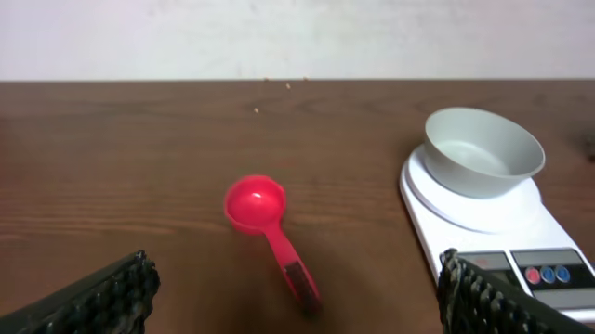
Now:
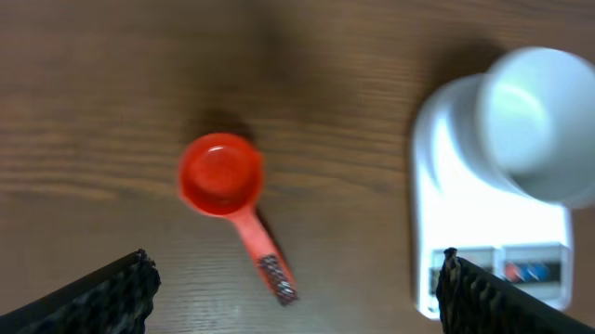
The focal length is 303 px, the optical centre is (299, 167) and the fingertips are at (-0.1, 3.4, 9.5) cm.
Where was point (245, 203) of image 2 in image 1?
[274, 220]
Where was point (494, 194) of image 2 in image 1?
[479, 206]
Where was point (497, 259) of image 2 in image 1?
[512, 262]
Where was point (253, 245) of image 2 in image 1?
[281, 252]
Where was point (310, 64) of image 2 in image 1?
[315, 155]
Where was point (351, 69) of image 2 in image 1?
[345, 156]
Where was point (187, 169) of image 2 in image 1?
[231, 198]
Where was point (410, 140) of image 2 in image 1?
[400, 191]
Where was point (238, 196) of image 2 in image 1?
[268, 215]
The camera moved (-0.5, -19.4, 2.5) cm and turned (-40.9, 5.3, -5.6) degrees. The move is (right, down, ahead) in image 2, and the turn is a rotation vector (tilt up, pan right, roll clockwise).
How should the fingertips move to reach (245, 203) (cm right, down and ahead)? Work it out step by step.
Match in image 1: (274, 220)
Lens distortion: small
With the camera's turn undone = (274, 220) rotated by (40.9, -5.3, 5.6) degrees = (244, -21)
Shift in y = -21 − 203 = -224 px
Pixels from centre = -21 − 167 = -188 px
Depth = (focal length × move down − pixels from centre × move ahead) / shift = (303 × (-19.4) − (-188) × 2.5) / (-224) = (-5878.2 − (-470)) / (-224) = -5408.2 / (-224) = 24.1 cm
Right of the camera = (x − centre x) × depth / focal length = (245 − 299) × 24.1 / 303 = -4.3 cm
Down from the camera = (y − centre y) × depth / focal length = (203 − 167) × 24.1 / 303 = 2.9 cm
Offset = (right, down, depth) − fingertips = (-4.3, 2.9, 24.1) − (-0.1, 3.4, 9.5) = (-4.2, -0.5, 14.6) cm
Between the fingers? no
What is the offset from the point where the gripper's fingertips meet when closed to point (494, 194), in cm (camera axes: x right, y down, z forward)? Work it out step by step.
Match in image 1: (479, 206)
Lens distortion: small
With the camera's turn undone = (479, 206) rotated by (40.9, -5.3, 5.6) degrees = (474, -9)
Shift in y = -9 − 194 = -203 px
Pixels from centre = -9 − 167 = -176 px
Depth = (focal length × move down − pixels from centre × move ahead) / shift = (303 × (-19.4) − (-176) × 2.5) / (-203) = (-5878.2 − (-440)) / (-203) = -5438.2 / (-203) = 26.8 cm
Right of the camera ≈ 17.4 cm
Down from the camera ≈ 2.4 cm
Offset = (right, down, depth) − fingertips = (17.4, 2.4, 26.8) − (-0.1, 3.4, 9.5) = (17.5, -1.0, 17.3) cm
Between the fingers? no
